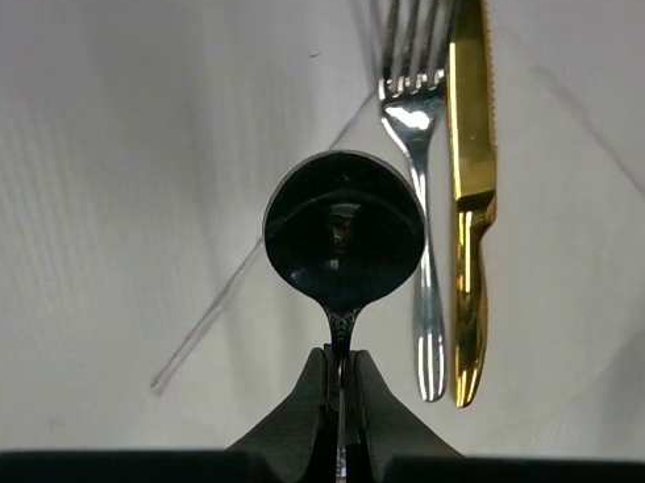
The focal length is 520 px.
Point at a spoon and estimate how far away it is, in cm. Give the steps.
Location: (342, 228)
Endpoints: (266, 211), (391, 290)
Span in pixels = sqrt((391 - 266)**2 + (290 - 211)**2) = 148 px
True span ~ 3.6 cm
Depth = focal length * true span / span in pixels = 520 * 3.6 / 148 = 12.6 cm
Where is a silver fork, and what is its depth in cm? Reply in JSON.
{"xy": [412, 92], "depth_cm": 19.0}
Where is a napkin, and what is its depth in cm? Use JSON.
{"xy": [585, 263], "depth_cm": 25.0}
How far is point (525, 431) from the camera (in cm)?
30.1
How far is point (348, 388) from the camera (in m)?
0.110
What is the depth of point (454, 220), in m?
0.219
